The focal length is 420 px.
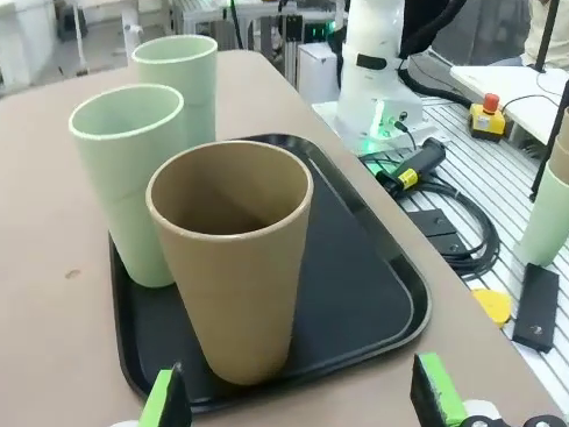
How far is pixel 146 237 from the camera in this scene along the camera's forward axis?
31.9cm

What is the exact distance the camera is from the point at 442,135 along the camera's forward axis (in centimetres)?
87.0

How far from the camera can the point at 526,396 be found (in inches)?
10.78

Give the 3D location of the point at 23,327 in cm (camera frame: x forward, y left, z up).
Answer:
(32.3, 23.8, -10.0)

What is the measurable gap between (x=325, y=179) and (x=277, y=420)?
29.0 centimetres

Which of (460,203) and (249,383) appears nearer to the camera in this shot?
(249,383)

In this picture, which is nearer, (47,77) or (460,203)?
(460,203)

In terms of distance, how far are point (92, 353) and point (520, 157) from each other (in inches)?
35.58

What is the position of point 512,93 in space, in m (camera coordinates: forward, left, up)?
(0.954, -0.586, 0.318)

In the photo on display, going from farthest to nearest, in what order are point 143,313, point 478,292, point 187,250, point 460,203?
point 460,203, point 478,292, point 143,313, point 187,250

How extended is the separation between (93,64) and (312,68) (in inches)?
91.50

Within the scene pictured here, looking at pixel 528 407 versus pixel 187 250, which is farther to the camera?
pixel 528 407

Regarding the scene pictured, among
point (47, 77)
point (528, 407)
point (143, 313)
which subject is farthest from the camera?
point (47, 77)

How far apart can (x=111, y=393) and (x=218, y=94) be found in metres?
0.521

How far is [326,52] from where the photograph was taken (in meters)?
2.129

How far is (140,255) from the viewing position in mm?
332

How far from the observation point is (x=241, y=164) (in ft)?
0.827

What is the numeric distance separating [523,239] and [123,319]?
1.916 feet

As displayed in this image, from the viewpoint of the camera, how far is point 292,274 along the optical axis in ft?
0.749

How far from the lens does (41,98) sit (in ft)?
2.340

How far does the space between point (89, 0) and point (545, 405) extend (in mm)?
2166

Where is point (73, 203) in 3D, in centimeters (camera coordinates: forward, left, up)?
(45.9, 25.0, 1.4)

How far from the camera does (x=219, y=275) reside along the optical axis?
0.200 m
